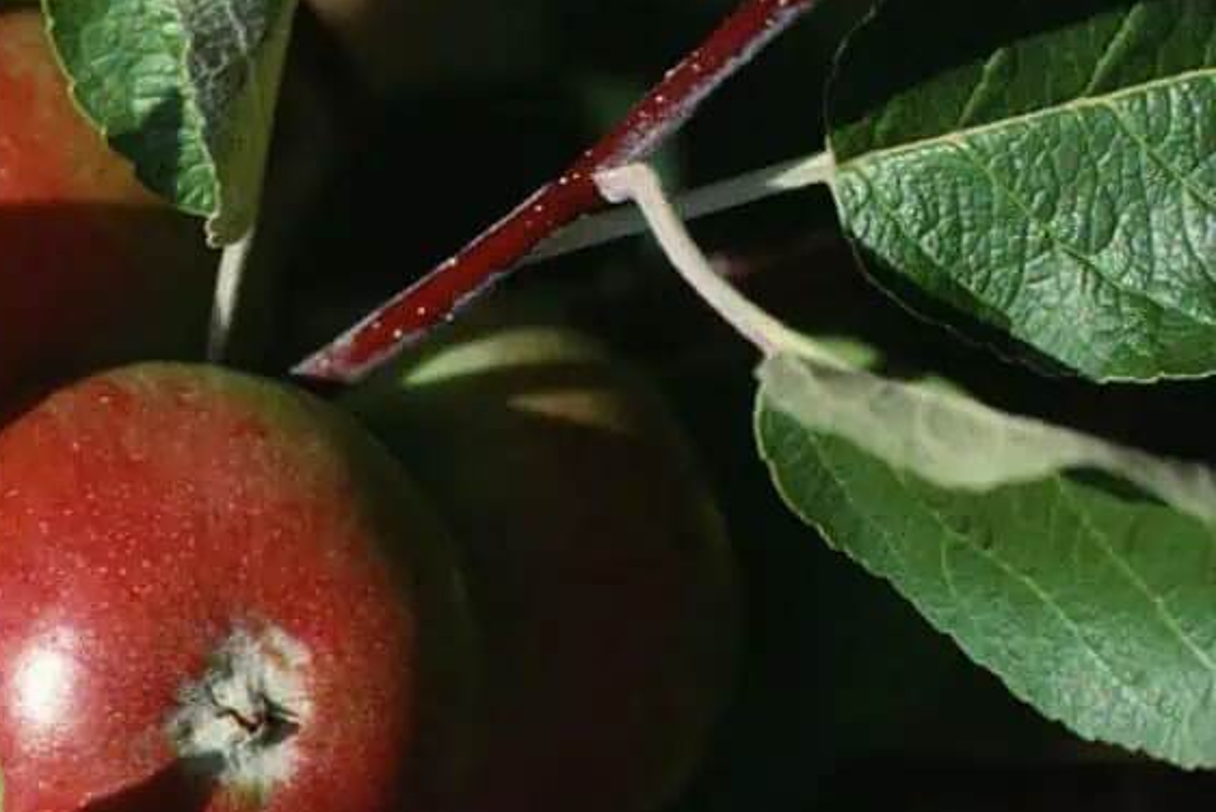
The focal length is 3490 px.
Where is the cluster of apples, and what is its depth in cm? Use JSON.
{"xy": [68, 609], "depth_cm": 38.8}
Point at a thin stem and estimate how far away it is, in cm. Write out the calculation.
Position in the image: (686, 206)
Edges: (526, 256), (834, 165)
Size in the image = √((834 − 526)² + (256 − 165)²) = 321 px
Actual size ≈ 3.8 cm
Distance = focal length × actual size ÷ size in the image = 3490 × 3.8 ÷ 321 = 41.3 cm
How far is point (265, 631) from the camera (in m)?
0.387
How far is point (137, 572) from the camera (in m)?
0.388
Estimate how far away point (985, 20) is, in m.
0.395
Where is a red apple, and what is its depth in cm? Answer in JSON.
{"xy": [178, 661], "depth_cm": 38.5}
